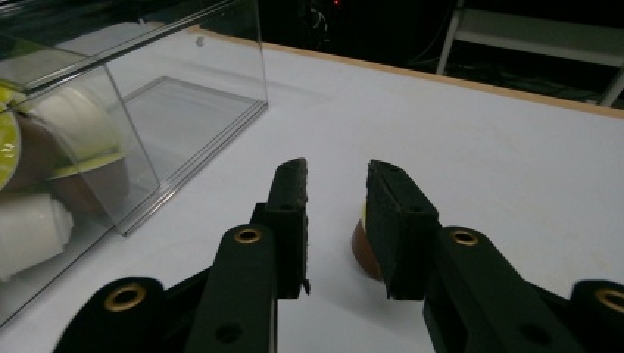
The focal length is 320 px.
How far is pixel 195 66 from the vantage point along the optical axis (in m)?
0.227

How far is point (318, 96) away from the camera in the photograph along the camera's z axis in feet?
1.164

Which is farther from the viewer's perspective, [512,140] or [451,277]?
[512,140]

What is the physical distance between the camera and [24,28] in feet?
0.832

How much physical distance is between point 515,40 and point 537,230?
1.686 metres

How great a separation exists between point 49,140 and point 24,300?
0.304 feet

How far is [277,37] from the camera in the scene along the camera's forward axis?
1.547 meters

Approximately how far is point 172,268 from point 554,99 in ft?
1.356

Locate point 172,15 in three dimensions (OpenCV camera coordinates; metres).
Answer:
(-0.134, -0.156, 0.308)

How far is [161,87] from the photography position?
0.206 meters

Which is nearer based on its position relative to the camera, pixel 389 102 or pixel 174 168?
pixel 174 168

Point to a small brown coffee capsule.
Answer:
[364, 244]

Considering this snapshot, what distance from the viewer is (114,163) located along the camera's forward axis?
7.48 inches

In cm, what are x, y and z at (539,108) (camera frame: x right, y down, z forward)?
(24.2, -7.2, 33.6)

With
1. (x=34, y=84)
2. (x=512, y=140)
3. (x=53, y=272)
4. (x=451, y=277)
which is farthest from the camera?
(x=512, y=140)

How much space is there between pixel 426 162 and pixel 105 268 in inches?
9.82

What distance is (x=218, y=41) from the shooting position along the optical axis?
0.789ft

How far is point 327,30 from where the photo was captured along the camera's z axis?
1850mm
